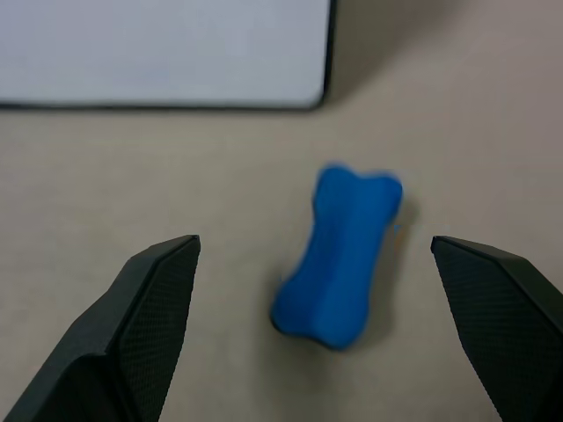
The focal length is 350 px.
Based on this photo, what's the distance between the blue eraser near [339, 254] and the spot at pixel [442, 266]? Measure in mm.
Around 45 millimetres, point to point.
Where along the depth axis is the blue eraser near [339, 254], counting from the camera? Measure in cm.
Its depth is about 13.2 centimetres.
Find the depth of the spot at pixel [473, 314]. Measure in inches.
3.1 inches from the camera.
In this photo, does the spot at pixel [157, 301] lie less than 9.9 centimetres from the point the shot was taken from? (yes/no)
Yes
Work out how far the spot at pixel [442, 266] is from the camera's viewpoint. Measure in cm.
Looks like 9.2 centimetres.
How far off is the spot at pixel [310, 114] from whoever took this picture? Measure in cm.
The depth is 17.9 centimetres.
